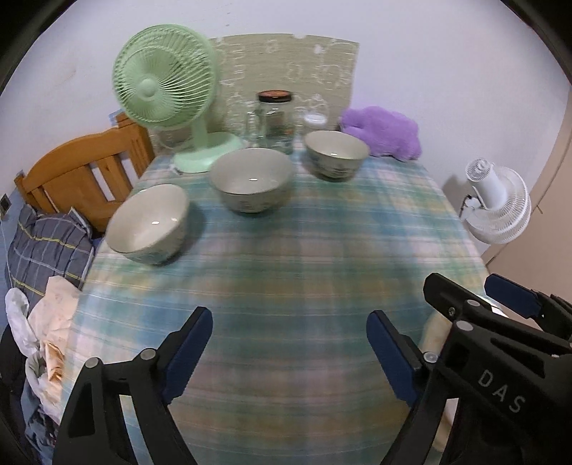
Operator: distance camera pixel (218, 347)
A rough figure will do.
Robot: That's 22 cm.
Operator: Depth-wise, how much farther is pixel (207, 210) than pixel (225, 387)? A rough figure will do.
Robot: Close to 16 cm.
Operator: ok so pixel (277, 423) and pixel (288, 165), which one is further away from the camera in this shot
Robot: My answer is pixel (288, 165).
Operator: Less than 30 cm between the lens and pixel (214, 431)? Reply YES or NO.
Robot: YES
Operator: Tell me how far into the scene pixel (308, 272) sits, measured from the camera. A rough figure will do.
Robot: It's roughly 28 cm from the lens.
Operator: How far are pixel (218, 347) and pixel (225, 387) from each other? A rough figure will do.
Robot: That's roughly 5 cm.
